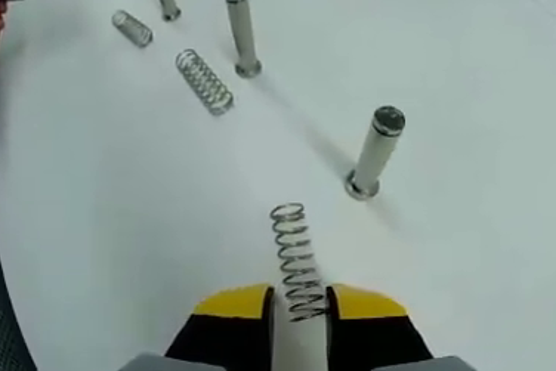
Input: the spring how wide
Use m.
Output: 0.016
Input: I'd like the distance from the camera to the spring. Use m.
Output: 0.140
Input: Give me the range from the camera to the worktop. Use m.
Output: 0.185
